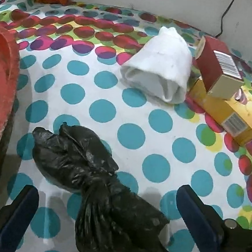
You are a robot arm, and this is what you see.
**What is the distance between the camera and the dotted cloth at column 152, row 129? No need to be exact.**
roughly 0.16 m

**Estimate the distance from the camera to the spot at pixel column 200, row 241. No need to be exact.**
roughly 0.07 m

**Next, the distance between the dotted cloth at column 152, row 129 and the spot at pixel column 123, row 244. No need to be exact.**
roughly 0.10 m

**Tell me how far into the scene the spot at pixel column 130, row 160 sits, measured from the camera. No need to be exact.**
roughly 0.14 m

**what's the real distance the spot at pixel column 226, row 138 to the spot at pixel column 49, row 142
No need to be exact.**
roughly 0.17 m

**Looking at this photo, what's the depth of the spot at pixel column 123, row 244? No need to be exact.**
roughly 0.09 m

